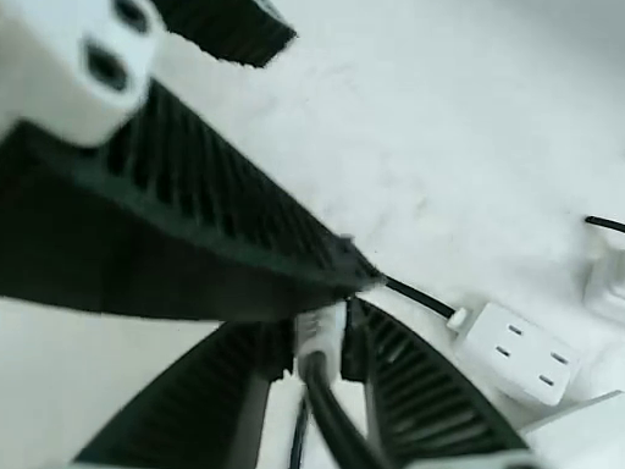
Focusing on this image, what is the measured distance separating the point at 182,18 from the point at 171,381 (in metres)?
0.064

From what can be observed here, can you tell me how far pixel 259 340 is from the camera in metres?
0.111

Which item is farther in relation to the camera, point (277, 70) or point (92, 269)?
point (277, 70)

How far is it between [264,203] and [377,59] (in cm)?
27.3

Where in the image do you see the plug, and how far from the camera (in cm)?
[317, 334], 11.9 cm

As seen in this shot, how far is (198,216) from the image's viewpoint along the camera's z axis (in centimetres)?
6.6

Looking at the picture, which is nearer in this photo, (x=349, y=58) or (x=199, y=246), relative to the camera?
(x=199, y=246)

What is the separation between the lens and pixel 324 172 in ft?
0.958

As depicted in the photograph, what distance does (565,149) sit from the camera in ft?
1.033

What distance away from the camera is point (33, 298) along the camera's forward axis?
65mm

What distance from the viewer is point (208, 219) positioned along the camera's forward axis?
0.223 feet

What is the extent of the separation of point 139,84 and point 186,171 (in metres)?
0.013

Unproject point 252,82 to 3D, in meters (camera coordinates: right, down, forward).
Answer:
(-0.034, -0.086, 0.313)

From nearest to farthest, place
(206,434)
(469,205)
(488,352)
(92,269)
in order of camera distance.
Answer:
(92,269) → (206,434) → (488,352) → (469,205)

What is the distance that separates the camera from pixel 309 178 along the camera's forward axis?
0.951 feet

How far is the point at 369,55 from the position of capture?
329mm

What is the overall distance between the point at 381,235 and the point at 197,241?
0.220m

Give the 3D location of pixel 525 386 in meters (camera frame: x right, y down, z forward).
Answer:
(0.091, 0.065, 0.236)

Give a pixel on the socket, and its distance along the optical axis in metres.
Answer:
(516, 353), 0.241 metres
